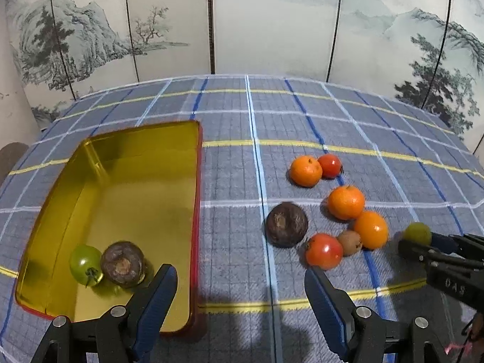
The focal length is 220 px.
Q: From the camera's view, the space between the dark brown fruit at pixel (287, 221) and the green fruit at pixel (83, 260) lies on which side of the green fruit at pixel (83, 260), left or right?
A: right
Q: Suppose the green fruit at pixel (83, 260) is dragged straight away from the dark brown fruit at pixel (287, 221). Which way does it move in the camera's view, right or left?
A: left
